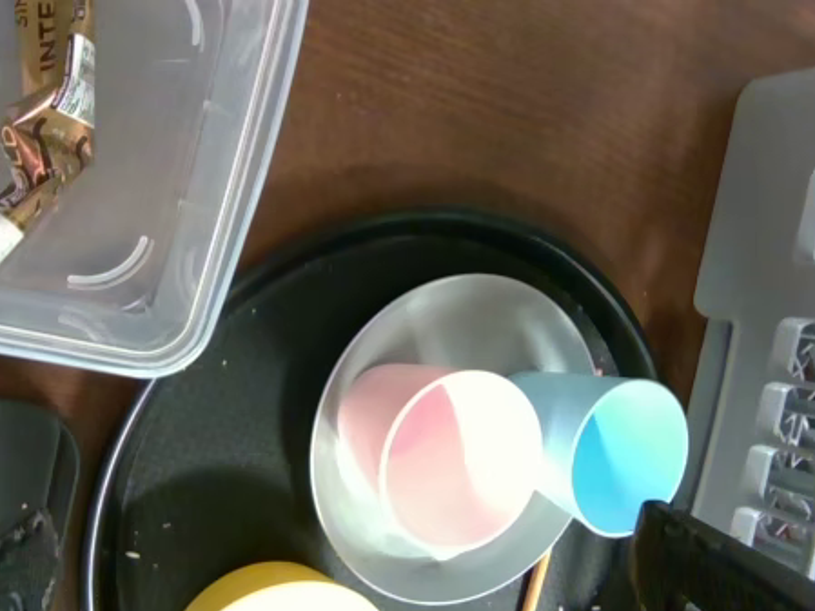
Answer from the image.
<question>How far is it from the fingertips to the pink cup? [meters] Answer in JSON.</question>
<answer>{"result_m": 0.172}</answer>
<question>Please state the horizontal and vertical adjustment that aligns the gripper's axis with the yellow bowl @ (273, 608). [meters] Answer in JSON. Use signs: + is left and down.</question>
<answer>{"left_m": 0.034, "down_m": 0.158}</answer>
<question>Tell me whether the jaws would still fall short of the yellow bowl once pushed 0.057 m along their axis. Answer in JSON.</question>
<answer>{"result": true}</answer>
